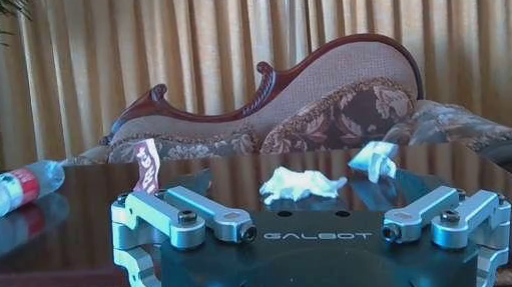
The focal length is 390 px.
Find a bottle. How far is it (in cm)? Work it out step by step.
Pixel: (14, 190)
Endpoints: (7, 172), (20, 206)
Apparent size = √((20 - 7)² + (206 - 172)²) = 36 px
Actual size ≈ 6.0 cm
Distance = focal length · actual size / apparent size = 390 · 6.0 / 36 = 65.0 cm
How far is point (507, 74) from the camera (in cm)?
259.0
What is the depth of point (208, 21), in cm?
256.0
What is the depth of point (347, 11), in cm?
258.9
